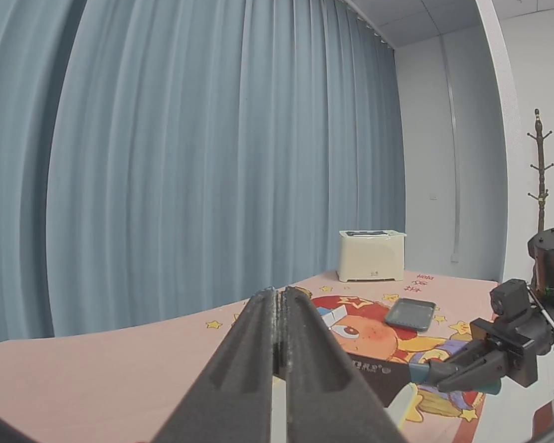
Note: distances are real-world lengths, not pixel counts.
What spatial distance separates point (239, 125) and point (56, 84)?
0.827m

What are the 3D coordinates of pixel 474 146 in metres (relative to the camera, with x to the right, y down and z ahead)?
(2.086, -0.675, 2.244)

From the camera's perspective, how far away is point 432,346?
47.4 cm

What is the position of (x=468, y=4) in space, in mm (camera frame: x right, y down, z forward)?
(1946, -1986, 1594)

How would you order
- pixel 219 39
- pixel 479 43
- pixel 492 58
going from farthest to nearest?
1. pixel 479 43
2. pixel 492 58
3. pixel 219 39

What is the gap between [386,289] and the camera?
805mm

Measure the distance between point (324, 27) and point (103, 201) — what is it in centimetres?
197.9

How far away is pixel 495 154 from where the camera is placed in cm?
209.4

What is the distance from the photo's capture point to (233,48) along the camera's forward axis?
45.00 inches

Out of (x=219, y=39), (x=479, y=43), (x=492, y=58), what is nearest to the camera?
(x=219, y=39)

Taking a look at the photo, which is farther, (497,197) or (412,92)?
(412,92)

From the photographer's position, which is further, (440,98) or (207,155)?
(440,98)

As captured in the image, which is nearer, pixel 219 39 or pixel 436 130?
pixel 219 39

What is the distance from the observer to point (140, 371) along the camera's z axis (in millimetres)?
391

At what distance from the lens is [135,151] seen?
932 mm

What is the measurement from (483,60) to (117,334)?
3489 mm

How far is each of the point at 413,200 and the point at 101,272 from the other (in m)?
3.018

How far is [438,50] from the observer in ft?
7.545

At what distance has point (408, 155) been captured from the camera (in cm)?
282.4

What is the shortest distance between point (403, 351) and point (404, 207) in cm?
275.7

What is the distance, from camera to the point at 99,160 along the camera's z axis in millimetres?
815

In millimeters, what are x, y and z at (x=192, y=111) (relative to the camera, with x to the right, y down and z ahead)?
(-381, -479, 1053)

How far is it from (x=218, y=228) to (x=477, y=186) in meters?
2.600
